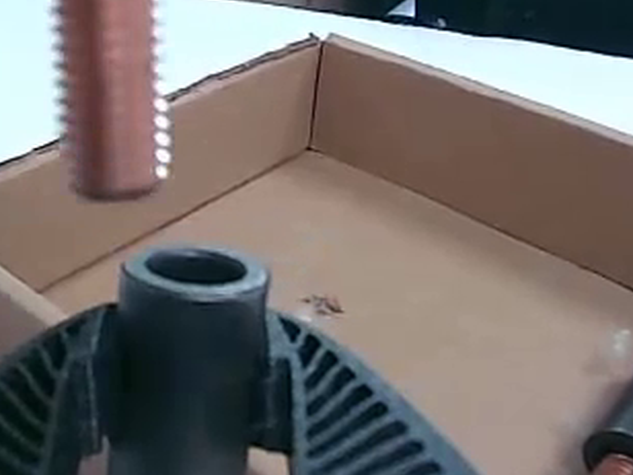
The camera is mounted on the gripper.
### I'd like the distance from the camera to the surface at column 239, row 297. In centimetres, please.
11.2 centimetres

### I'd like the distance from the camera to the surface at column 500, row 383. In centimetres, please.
23.1 centimetres

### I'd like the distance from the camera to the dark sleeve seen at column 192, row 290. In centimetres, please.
11.1 centimetres

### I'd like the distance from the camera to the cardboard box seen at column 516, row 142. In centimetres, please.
27.6 centimetres

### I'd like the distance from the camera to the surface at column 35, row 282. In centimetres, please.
24.3 centimetres

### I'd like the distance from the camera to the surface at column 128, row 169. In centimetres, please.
7.7 centimetres

